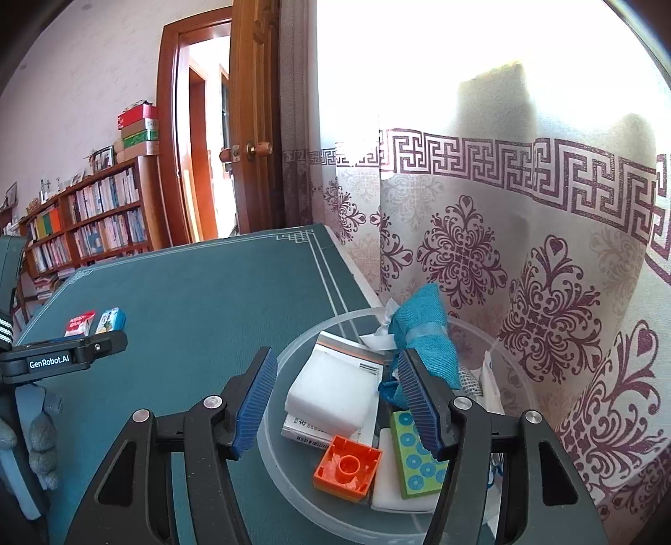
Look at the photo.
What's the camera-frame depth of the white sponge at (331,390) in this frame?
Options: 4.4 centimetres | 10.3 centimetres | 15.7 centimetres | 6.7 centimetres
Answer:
15.7 centimetres
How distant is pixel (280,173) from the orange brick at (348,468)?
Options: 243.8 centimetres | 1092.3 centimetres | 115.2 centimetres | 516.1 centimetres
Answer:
115.2 centimetres
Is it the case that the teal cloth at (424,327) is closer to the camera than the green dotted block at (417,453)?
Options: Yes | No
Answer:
No
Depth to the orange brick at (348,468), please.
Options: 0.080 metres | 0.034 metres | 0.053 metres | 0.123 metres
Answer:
0.123 metres
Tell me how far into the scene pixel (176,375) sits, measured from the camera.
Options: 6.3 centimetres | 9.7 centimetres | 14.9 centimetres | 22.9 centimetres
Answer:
22.9 centimetres
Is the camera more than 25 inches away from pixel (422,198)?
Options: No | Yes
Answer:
No
